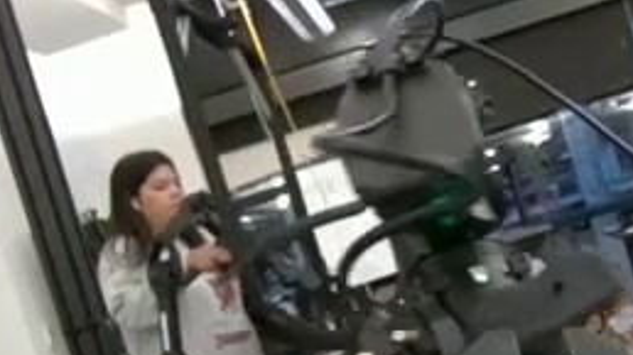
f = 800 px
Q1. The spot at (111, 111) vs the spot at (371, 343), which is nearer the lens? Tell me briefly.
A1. The spot at (371, 343), by the look of it.

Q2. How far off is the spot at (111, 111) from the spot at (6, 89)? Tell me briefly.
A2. roughly 3.19 meters

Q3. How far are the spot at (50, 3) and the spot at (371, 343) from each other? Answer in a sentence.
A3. That's roughly 3.61 meters.

